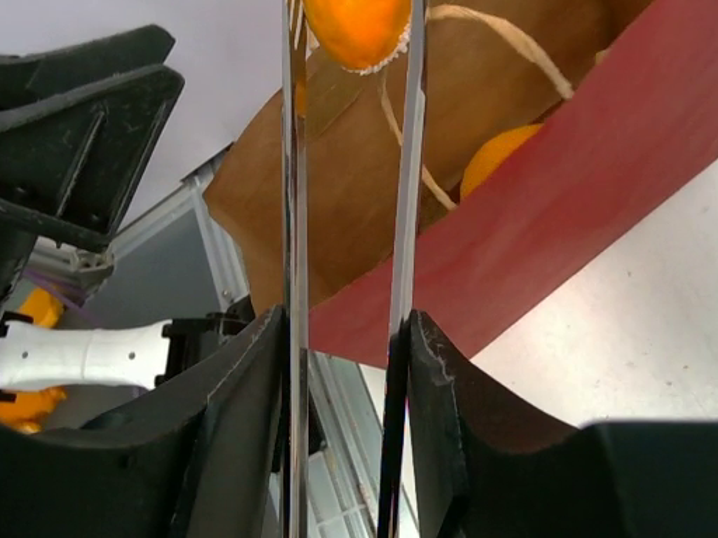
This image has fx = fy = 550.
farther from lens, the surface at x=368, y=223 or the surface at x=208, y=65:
The surface at x=208, y=65.
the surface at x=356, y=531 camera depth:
52 cm.
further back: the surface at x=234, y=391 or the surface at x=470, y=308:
The surface at x=470, y=308.
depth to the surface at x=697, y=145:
40 cm.
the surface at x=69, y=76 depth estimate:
29 cm.
